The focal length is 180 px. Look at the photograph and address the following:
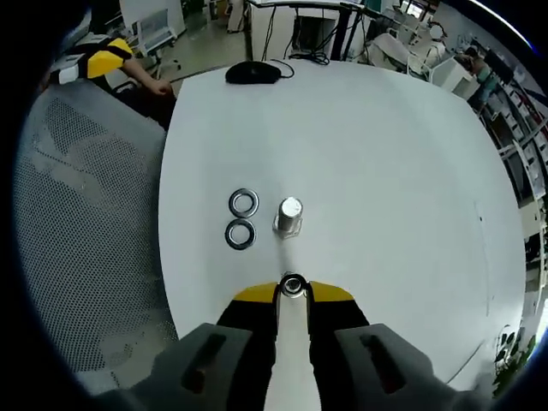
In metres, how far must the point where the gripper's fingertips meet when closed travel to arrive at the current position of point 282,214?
0.053

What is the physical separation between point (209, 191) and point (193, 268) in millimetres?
98

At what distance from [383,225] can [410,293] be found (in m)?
0.106

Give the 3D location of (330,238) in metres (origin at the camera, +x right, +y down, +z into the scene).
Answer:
(0.052, 0.039, 0.203)

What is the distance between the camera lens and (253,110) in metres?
0.265

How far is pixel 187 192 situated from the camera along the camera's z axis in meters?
0.213

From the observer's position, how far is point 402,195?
22.7 cm

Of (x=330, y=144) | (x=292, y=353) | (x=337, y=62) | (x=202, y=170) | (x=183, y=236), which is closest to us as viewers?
(x=292, y=353)

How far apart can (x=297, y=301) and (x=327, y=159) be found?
18.4 centimetres

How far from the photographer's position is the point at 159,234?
0.632ft

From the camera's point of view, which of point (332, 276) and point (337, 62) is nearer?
point (332, 276)

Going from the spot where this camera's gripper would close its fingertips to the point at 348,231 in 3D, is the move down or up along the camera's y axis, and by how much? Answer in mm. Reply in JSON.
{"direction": "up", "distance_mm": 24}

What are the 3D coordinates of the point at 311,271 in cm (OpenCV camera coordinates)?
(2.8, 7.3, 19.0)

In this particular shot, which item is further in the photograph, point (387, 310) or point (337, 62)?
point (337, 62)

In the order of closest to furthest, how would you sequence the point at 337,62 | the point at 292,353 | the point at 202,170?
the point at 292,353 → the point at 202,170 → the point at 337,62

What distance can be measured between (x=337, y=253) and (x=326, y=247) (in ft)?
0.051

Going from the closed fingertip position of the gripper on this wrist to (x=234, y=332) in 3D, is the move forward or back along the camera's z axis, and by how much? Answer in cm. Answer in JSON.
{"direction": "back", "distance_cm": 7.3}

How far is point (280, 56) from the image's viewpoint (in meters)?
1.433

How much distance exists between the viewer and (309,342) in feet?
0.529

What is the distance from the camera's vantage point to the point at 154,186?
0.755 feet

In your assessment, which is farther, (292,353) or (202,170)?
(202,170)

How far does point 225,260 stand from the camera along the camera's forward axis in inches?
7.43

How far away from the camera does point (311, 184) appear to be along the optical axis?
0.736 feet

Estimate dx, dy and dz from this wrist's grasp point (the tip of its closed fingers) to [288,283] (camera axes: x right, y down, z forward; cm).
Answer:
(-0.9, 0.4, 0.0)

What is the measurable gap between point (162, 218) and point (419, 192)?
0.381 meters

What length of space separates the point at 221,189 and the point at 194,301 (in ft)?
0.467

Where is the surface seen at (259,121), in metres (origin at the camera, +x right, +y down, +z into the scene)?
(-0.042, -0.130, 0.257)
